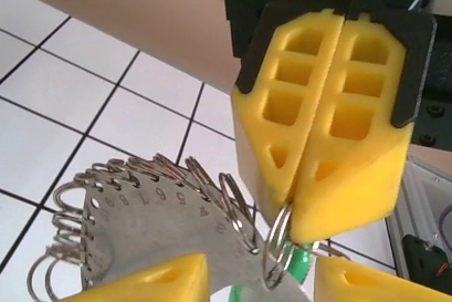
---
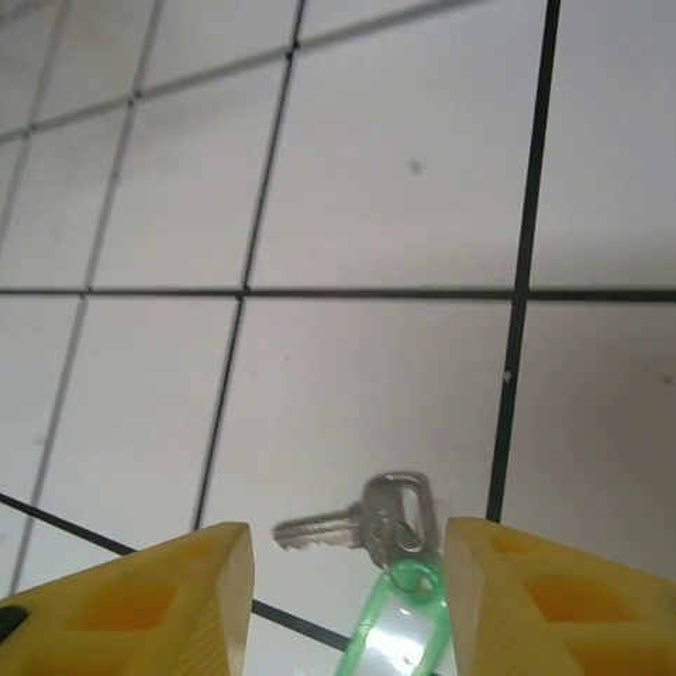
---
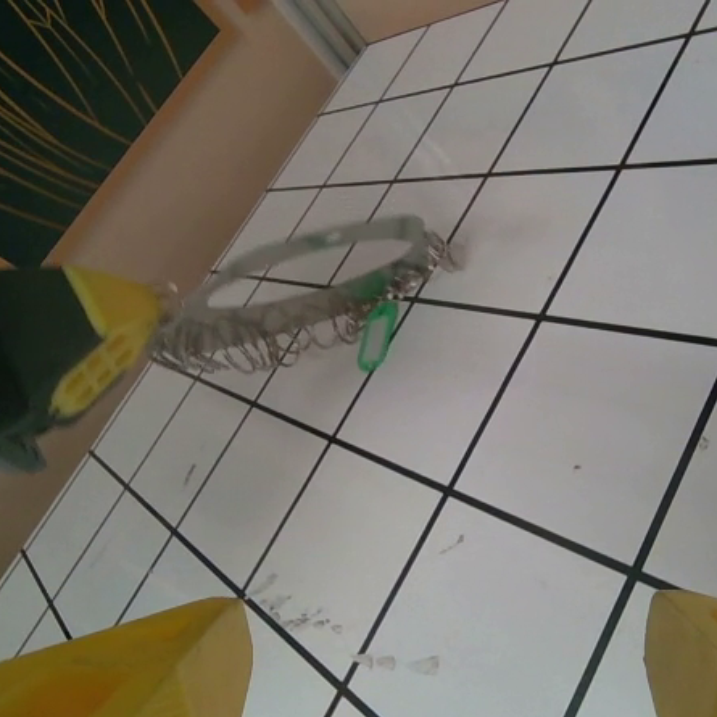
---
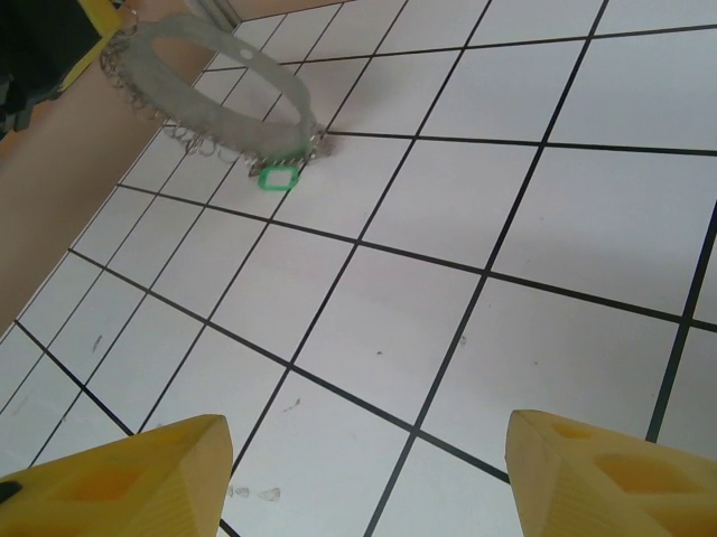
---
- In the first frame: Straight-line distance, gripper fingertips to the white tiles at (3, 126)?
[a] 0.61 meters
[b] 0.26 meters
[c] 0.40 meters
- c
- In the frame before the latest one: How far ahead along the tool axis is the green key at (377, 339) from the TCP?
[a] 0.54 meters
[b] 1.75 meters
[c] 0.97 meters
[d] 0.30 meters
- d
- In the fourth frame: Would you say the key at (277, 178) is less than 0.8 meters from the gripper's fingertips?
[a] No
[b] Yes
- b
